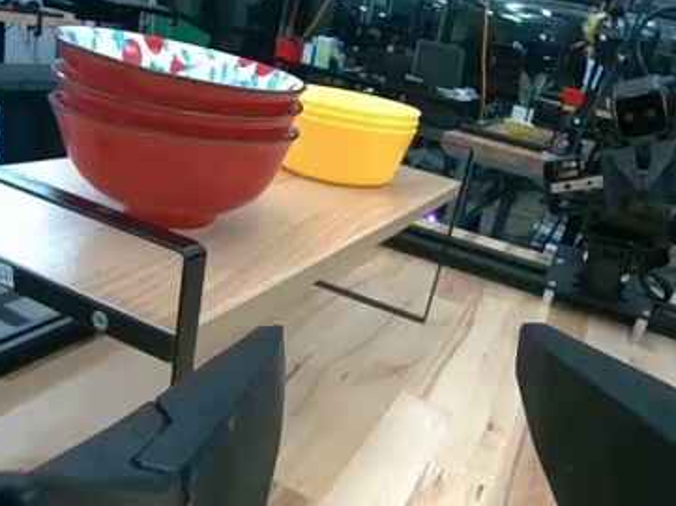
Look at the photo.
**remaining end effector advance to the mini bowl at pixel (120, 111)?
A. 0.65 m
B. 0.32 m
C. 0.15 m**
C. 0.15 m

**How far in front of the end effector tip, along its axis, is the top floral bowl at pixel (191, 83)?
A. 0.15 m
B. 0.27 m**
A. 0.15 m

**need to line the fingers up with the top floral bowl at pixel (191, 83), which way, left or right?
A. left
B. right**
A. left

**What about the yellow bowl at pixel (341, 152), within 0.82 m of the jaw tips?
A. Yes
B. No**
A. Yes

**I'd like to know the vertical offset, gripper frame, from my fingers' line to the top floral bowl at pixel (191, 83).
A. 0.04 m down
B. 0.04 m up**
B. 0.04 m up

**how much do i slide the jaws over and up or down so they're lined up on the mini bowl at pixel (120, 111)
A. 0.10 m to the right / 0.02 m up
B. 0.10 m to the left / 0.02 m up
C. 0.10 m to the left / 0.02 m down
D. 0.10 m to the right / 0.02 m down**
B. 0.10 m to the left / 0.02 m up

